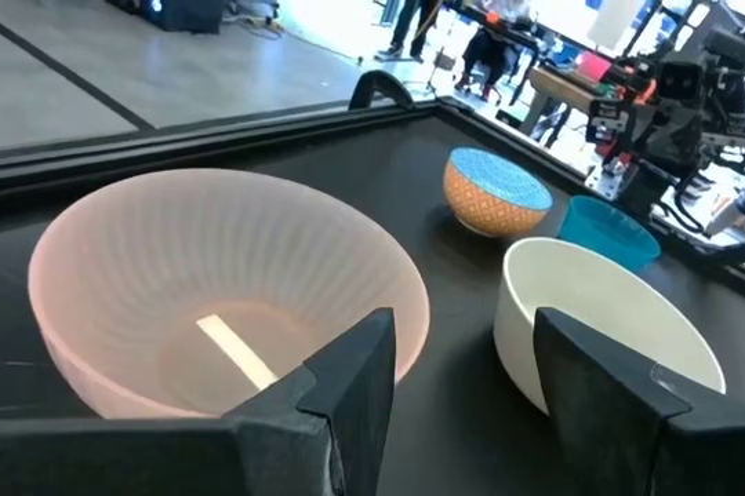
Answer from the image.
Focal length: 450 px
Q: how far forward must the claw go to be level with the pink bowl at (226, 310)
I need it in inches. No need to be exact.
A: Looks like 6 in.
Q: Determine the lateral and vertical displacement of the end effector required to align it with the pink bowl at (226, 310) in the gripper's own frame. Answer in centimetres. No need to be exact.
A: Move the gripper 13 cm to the left and 7 cm down.
